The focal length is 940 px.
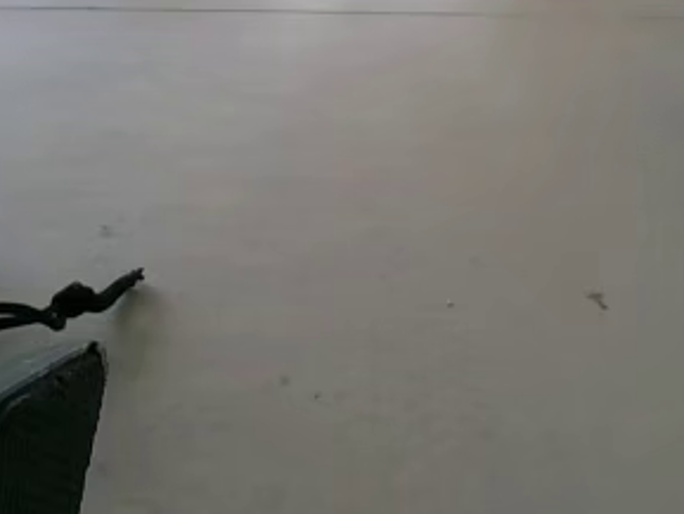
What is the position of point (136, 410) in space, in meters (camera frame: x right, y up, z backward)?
(-0.046, -0.035, -0.208)

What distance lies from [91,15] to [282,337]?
7.85 inches

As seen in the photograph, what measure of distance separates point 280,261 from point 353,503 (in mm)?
88

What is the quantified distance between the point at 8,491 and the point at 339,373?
6.48 inches

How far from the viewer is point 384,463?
21.5cm

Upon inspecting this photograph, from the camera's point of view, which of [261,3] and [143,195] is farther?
[261,3]

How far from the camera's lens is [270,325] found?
0.24m

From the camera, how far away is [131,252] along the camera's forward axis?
0.25 metres

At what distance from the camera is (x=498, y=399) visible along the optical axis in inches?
9.62

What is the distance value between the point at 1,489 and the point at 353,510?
137 mm

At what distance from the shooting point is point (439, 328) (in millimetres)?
264

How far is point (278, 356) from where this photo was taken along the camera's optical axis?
0.24 m

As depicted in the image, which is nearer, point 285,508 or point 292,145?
point 285,508

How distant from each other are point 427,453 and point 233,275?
0.244 ft

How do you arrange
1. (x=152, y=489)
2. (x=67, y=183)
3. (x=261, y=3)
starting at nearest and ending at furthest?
1. (x=152, y=489)
2. (x=67, y=183)
3. (x=261, y=3)

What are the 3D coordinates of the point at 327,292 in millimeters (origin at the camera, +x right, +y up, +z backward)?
(-4, -10, -263)

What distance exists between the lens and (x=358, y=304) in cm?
26.3

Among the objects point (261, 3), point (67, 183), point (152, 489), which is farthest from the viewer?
point (261, 3)

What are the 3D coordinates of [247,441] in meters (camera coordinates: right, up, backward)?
(-0.021, -0.042, -0.210)

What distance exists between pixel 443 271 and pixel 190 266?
80 millimetres

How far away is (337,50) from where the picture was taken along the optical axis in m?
0.42

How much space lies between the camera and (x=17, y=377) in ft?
0.27

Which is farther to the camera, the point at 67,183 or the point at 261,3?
the point at 261,3
